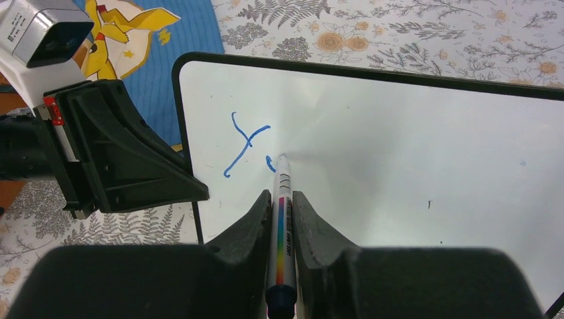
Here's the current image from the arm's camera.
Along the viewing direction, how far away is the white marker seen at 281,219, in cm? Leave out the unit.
11.8
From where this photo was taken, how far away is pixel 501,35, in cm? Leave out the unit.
40.5
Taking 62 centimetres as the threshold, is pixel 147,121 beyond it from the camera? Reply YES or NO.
NO
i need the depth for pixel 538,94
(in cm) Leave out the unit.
14.2
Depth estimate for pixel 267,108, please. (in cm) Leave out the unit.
19.4
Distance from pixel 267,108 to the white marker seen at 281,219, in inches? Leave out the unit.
3.8
